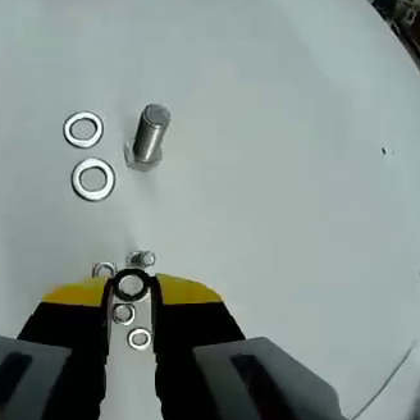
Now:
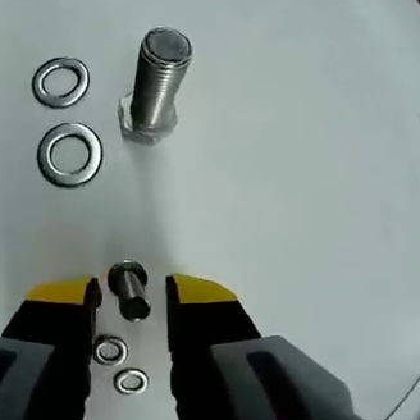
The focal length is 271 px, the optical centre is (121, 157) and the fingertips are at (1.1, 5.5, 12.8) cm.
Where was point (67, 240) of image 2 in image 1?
[93, 238]
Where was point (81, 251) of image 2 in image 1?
[100, 251]
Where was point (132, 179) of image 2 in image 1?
[136, 196]
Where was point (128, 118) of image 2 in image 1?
[131, 154]
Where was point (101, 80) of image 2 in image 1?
[111, 127]
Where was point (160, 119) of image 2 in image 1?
[151, 156]
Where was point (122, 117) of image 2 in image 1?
[127, 154]
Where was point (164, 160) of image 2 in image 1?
[155, 182]
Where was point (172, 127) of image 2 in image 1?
[159, 160]
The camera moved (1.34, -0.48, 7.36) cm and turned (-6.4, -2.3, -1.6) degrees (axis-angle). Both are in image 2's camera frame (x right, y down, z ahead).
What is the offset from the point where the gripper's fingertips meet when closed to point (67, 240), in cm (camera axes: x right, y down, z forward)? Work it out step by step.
Match in image 1: (93, 238)
Lens distortion: small
With the camera's turn undone = (93, 238) rotated by (6.4, 2.3, 1.6) degrees = (103, 205)
Shift in x = 103 - 67 = 36 px
Pixels from centre = 103 - 121 = -18 px
Depth = (focal length * move right - pixels from centre * move ahead) / shift = (271 * 1.34 - (-18) * 7.36) / 36 = (363.14 - (-132.48)) / 36 = 495.62 / 36 = 13.8 cm
Right of the camera ~ -2.9 cm
Down from the camera ~ 4.4 cm
Offset = (right, down, depth) - fingertips = (-2.9, 4.4, 13.8) - (1.1, 5.5, 12.8) = (-4.0, -1.1, 1.0) cm
Is that point where the fingertips would close? maybe
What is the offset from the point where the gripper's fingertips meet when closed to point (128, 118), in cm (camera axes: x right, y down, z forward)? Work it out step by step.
Match in image 1: (131, 154)
Lens distortion: small
With the camera's turn undone = (131, 154) rotated by (6.4, 2.3, 1.6) degrees = (143, 124)
Shift in x = 143 - 128 = 15 px
Pixels from centre = 143 - 121 = 22 px
Depth = (focal length * move right - pixels from centre * move ahead) / shift = (271 * 1.34 - 22 * 7.36) / 15 = (363.14 - 161.92) / 15 = 201.22 / 15 = 13.4 cm
Right of the camera = (x - centre x) * depth / focal length = (128 - 121) * 13.4 / 271 = 0.3 cm
Down from the camera = (y - centre y) * depth / focal length = (118 - 157) * 13.4 / 271 = -1.9 cm
Offset = (right, down, depth) - fingertips = (0.3, -1.9, 13.4) - (1.1, 5.5, 12.8) = (-0.8, -7.4, 0.6) cm
Is that point where the fingertips would close? no
